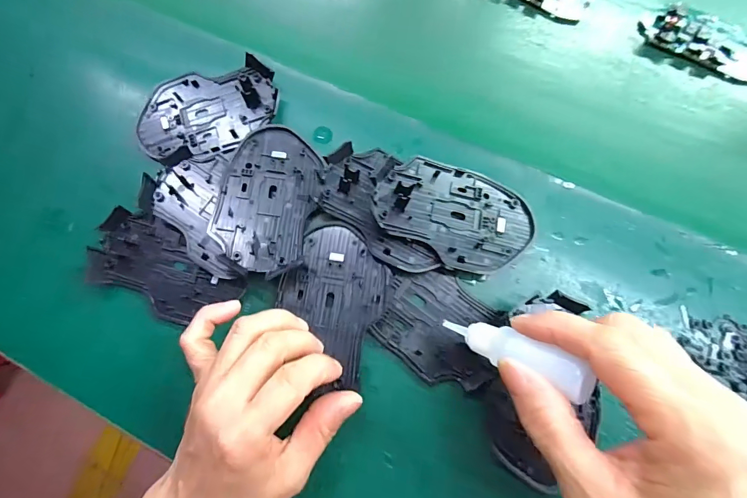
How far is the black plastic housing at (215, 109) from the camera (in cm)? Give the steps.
Endpoints: (136, 137), (278, 88)
Real span ≈ 11.8 cm
Span in the image = √((278 - 136)² + (137 - 88)²) = 150 px
Focal length ≈ 390 px
Distance = focal length × real span / span in the image = 390 × 11.8 / 150 = 30.7 cm
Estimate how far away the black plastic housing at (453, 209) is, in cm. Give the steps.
Endpoints: (386, 175), (519, 254)
Real span ≈ 11.0 cm
Span in the image = √((519 - 386)² + (254 - 175)²) = 155 px
Distance = focal length × real span / span in the image = 390 × 11.0 / 155 = 27.7 cm
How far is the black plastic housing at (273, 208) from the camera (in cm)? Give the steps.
Endpoints: (288, 129), (243, 269)
Real span ≈ 10.8 cm
Span in the image = √((288 - 243)² + (269 - 129)²) = 147 px
Distance = focal length × real span / span in the image = 390 × 10.8 / 147 = 28.7 cm
